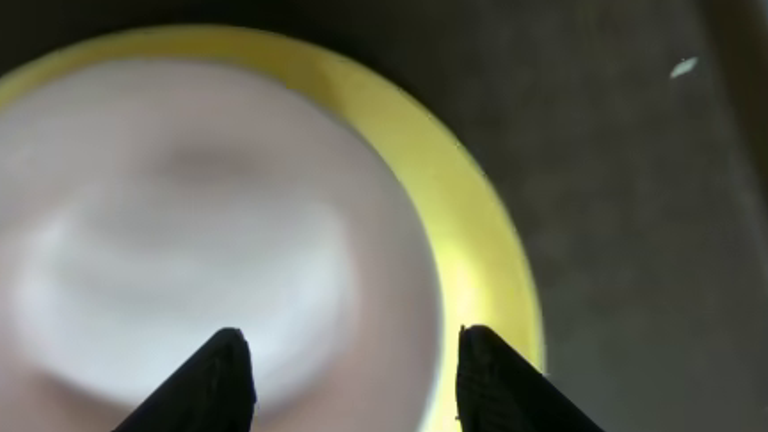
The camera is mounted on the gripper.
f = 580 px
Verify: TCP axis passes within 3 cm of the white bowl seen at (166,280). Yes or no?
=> No.
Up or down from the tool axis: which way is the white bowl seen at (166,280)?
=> Down.
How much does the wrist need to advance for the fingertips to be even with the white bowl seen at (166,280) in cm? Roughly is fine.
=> 6 cm.
